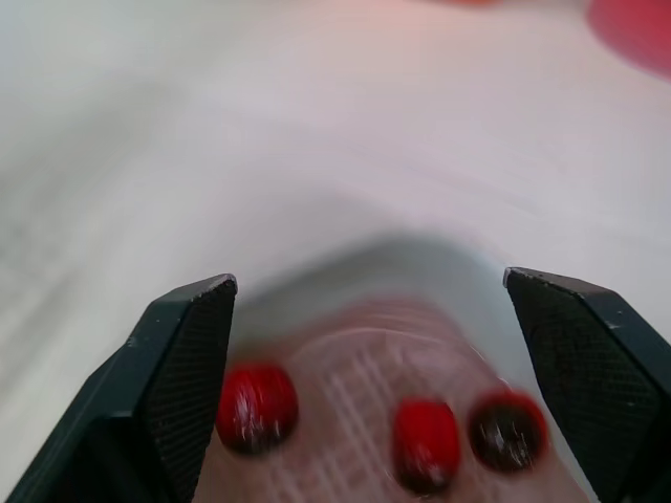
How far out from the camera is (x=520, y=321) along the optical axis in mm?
97

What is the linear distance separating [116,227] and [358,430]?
0.185m

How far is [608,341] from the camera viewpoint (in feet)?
0.212

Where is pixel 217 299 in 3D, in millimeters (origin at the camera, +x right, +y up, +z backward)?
(-26, -10, -89)

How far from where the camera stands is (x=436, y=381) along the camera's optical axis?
17.6 cm

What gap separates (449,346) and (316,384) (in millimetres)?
62

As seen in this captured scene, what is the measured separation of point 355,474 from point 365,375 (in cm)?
3.9

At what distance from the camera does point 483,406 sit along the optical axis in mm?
159

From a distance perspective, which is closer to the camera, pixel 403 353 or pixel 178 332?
pixel 178 332

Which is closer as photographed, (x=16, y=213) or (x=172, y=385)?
(x=172, y=385)

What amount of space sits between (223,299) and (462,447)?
0.398ft

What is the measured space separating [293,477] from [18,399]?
0.470 feet

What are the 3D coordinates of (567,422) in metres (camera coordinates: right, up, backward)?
(0.044, -0.033, -0.076)

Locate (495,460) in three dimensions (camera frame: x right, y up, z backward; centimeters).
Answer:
(5.9, -7.7, -14.8)

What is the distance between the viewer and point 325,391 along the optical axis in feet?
0.579

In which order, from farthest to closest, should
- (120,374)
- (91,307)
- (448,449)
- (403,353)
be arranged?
(91,307), (403,353), (448,449), (120,374)

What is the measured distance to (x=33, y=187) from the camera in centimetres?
25.9

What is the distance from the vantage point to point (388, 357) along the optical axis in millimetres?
184

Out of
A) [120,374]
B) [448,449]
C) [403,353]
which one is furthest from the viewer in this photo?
[403,353]

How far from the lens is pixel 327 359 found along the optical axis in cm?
18.4

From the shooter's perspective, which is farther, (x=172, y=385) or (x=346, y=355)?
(x=346, y=355)

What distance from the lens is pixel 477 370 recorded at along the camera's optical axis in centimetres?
17.5
